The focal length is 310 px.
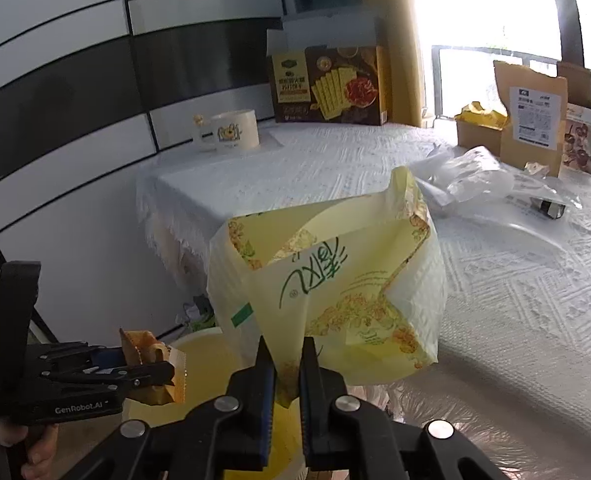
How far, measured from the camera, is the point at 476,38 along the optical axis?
1583 millimetres

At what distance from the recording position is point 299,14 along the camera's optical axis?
2.440 ft

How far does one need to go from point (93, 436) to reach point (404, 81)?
147.5 centimetres

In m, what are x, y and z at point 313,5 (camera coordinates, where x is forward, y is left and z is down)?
(0.758, -0.064, -0.754)

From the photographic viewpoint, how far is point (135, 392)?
8.12 inches

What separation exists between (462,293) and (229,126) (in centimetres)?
54.0

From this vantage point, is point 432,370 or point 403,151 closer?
point 432,370

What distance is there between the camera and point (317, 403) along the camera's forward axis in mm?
75

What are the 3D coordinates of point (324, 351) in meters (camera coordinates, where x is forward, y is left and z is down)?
(0.102, -0.011, 0.039)

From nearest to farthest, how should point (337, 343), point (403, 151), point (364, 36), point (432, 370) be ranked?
1. point (337, 343)
2. point (432, 370)
3. point (403, 151)
4. point (364, 36)

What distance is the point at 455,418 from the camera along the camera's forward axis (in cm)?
15.0

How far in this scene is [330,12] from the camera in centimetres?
69.5

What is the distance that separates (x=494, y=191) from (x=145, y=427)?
0.34 meters

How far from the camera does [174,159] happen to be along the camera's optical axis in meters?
0.67

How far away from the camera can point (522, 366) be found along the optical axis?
0.416ft

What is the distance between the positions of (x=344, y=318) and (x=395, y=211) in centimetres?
4.6

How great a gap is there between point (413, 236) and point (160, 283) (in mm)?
950

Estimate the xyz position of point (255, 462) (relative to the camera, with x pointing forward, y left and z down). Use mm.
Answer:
(58, 9, 53)

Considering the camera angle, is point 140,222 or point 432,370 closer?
point 432,370

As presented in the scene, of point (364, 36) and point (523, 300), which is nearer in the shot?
point (523, 300)

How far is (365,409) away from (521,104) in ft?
1.77

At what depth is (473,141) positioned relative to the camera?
0.51 meters

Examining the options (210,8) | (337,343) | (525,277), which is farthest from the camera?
(210,8)
